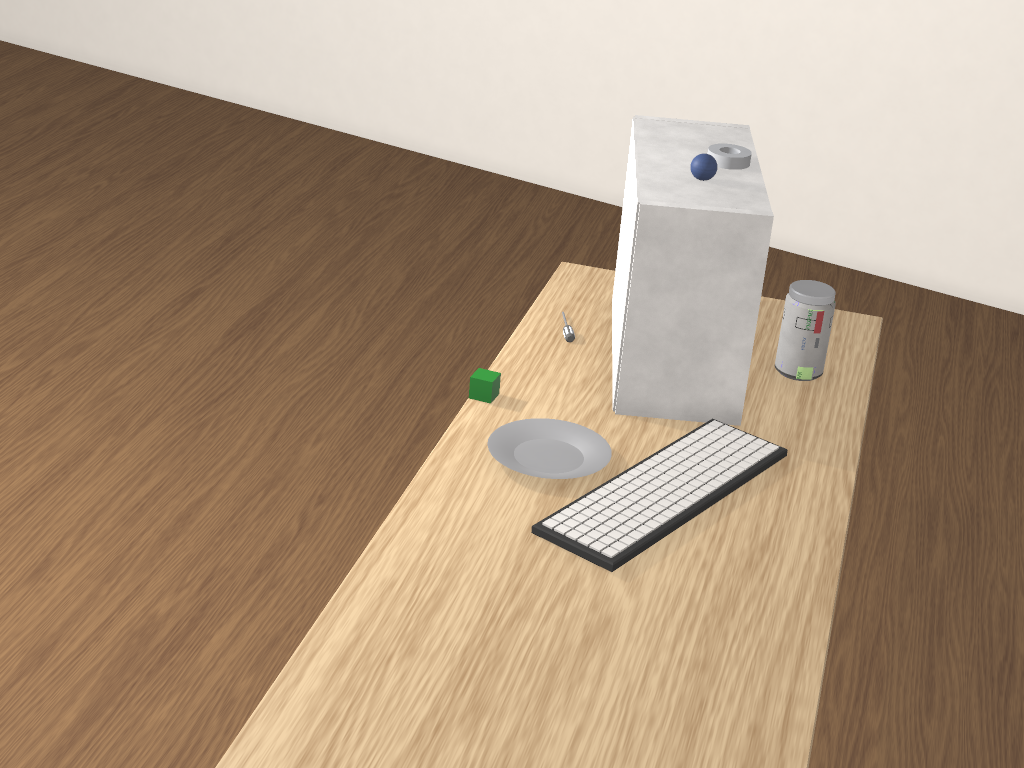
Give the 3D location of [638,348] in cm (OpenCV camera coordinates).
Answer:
(18.6, -5.2, 235.3)

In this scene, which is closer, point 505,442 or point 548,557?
point 548,557

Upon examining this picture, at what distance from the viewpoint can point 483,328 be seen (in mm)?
4261

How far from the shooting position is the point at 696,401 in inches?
93.95

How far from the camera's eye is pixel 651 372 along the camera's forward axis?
2369 mm

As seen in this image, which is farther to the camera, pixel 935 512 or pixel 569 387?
pixel 935 512

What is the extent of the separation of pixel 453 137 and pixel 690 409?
125.57 inches

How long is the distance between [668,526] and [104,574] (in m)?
1.43

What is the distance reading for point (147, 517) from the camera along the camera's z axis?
10.824 ft

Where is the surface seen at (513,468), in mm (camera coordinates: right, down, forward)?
(2, 116, 2198)

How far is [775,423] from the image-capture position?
7.927ft

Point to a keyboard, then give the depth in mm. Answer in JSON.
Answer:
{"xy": [658, 494], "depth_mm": 2164}

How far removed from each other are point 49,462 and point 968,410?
2229 millimetres

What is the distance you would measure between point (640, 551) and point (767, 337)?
0.76 metres

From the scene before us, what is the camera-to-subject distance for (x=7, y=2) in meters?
6.27

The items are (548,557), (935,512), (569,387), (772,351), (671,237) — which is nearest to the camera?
(548,557)

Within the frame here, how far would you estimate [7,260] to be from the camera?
442.2 centimetres

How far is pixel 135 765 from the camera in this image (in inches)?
103.25
